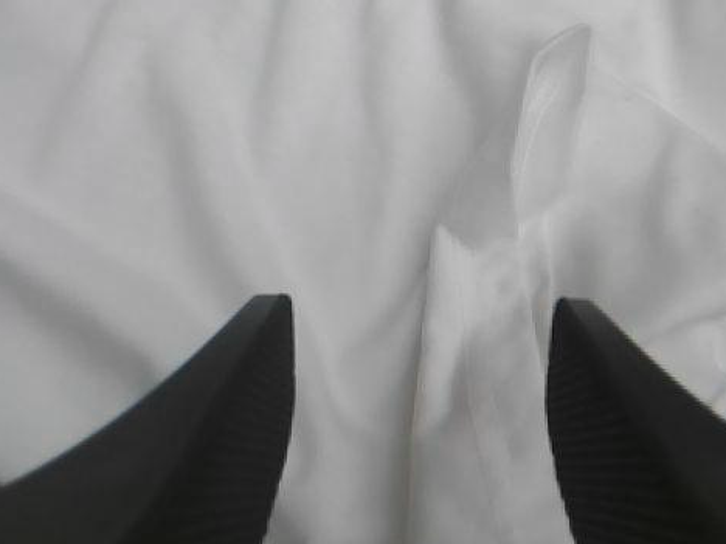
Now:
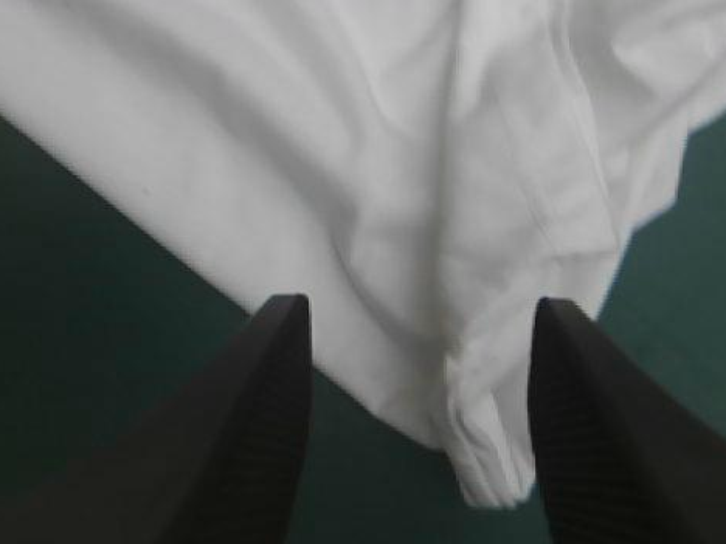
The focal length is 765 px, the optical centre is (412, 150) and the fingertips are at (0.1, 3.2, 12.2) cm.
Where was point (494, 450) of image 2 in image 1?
out of view
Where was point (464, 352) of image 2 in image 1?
out of view
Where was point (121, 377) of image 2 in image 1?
out of view
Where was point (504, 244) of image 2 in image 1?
out of view
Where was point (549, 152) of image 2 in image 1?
[532, 496]
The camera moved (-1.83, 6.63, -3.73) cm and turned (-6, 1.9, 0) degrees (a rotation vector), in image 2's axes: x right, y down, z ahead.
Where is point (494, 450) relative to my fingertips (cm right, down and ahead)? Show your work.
Same point in image 1: out of view, so can't triangulate
Estimated depth ~ 25.8 cm
Right of the camera = (x - centre x) * depth / focal length = (494 - 412) * 25.8 / 765 = 2.8 cm
Down from the camera = (y - centre y) * depth / focal length = (450 - 150) * 25.8 / 765 = 10.1 cm
From the fingertips = (right, down, depth) - fingertips = (2.8, 10.1, 25.8) - (0.1, 3.2, 12.2) = (2.7, 6.9, 13.6) cm
Would the fingertips close on that exact spot? no
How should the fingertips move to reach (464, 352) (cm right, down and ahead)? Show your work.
Same point in image 1: out of view, so can't triangulate
Estimated depth ~ 26.1 cm
Right of the camera = (x - centre x) * depth / focal length = (464 - 412) * 26.1 / 765 = 1.8 cm
Down from the camera = (y - centre y) * depth / focal length = (352 - 150) * 26.1 / 765 = 6.9 cm
From the fingertips = (right, down, depth) - fingertips = (1.8, 6.9, 26.1) - (0.1, 3.2, 12.2) = (1.7, 3.7, 13.9) cm
Would the fingertips close on that exact spot? no
